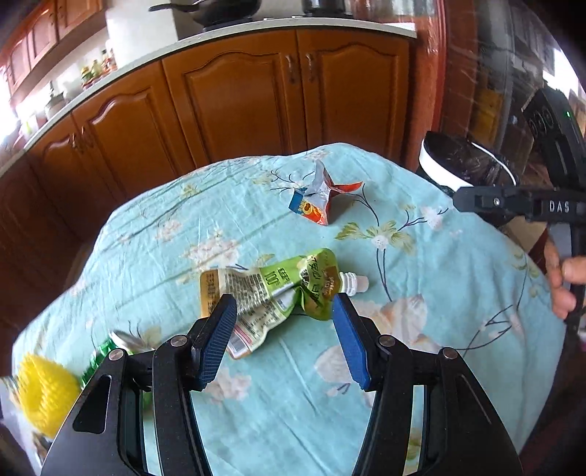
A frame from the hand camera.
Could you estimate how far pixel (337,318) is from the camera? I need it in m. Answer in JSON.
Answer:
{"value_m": 0.108}
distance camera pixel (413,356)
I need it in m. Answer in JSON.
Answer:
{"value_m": 0.069}
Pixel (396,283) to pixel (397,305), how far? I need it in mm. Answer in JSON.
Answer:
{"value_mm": 22}
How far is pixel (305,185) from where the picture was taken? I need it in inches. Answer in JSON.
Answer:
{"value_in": 11.9}
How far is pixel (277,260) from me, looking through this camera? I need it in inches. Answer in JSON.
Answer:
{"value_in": 8.8}
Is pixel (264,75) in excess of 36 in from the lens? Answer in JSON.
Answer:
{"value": false}
